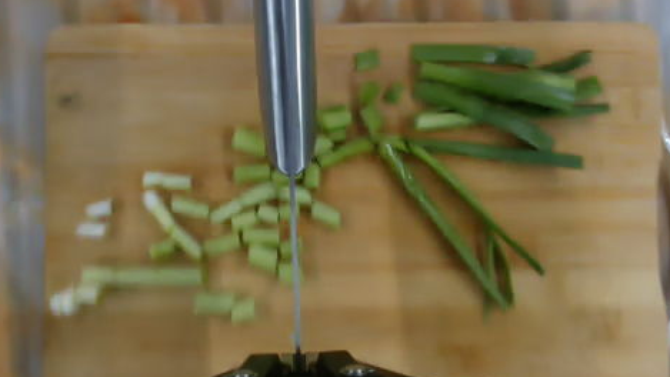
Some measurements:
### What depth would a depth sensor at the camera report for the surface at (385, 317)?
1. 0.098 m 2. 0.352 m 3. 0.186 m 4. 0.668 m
2.

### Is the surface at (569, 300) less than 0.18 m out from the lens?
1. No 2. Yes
1.

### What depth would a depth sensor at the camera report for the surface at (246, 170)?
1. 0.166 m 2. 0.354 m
2.

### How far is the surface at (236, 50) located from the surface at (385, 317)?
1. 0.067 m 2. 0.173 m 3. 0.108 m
2.

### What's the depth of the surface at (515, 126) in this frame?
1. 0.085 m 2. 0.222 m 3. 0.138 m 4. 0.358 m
4.

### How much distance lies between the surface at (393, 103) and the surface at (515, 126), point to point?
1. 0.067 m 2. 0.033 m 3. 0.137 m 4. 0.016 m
1.

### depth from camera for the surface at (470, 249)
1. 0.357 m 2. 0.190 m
1.

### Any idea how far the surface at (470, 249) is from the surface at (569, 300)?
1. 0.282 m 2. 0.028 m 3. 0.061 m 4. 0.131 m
3.

